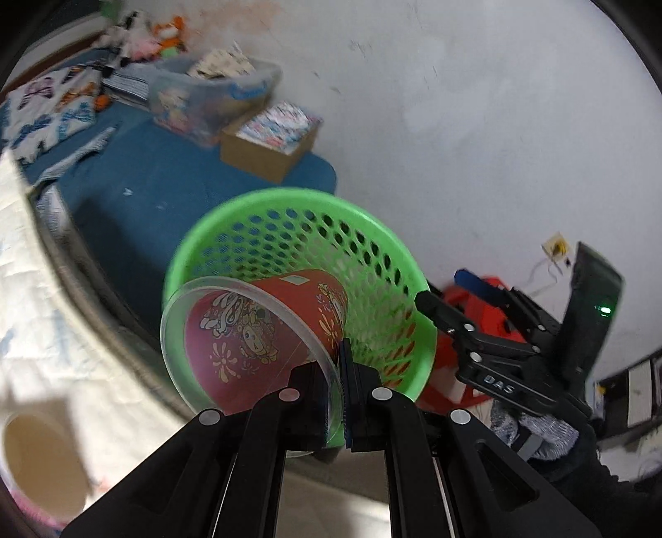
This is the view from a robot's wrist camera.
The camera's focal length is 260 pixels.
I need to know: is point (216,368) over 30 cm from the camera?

No

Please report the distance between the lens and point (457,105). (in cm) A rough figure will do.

~50 cm

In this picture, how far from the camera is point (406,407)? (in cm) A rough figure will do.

~7 cm

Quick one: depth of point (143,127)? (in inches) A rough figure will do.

~24 in

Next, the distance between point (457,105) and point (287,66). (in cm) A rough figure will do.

~54 cm

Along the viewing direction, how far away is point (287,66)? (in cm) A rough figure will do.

~60 cm

